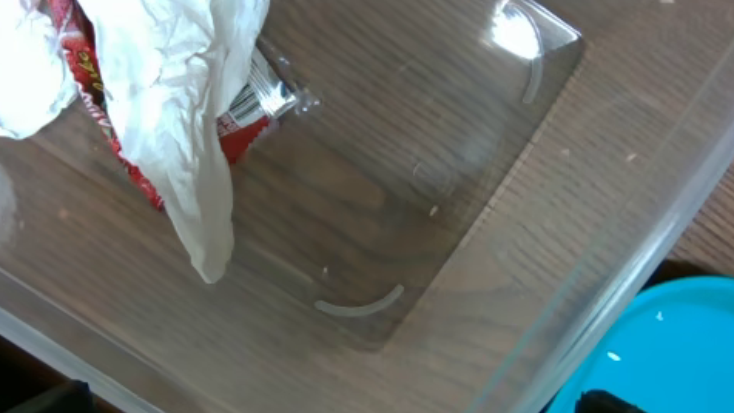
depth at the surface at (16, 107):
0.189 meters
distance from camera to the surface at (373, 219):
0.216 meters
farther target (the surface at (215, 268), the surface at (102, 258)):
the surface at (102, 258)
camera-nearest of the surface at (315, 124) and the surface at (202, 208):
the surface at (202, 208)
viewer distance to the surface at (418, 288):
0.219 meters
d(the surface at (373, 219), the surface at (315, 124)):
0.047 meters
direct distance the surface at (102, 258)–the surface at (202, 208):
0.088 meters
